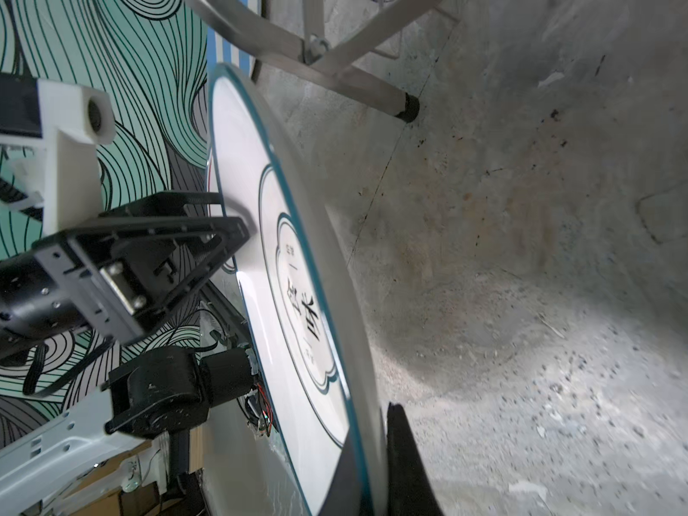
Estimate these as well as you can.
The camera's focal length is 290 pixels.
Measured from the camera, the surface at (141, 58) is 53.0 cm away.
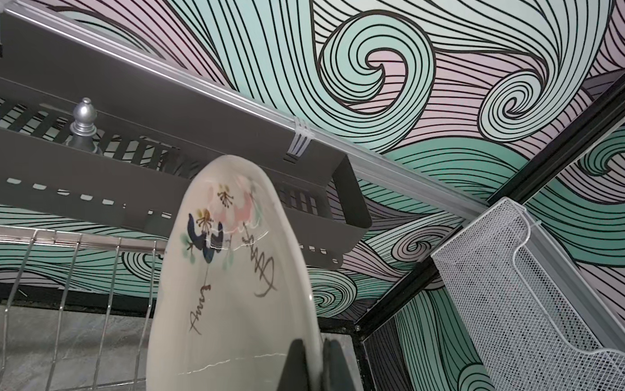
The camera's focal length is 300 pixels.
Measured from the camera, the surface at (56, 381) is 40.5 cm away.
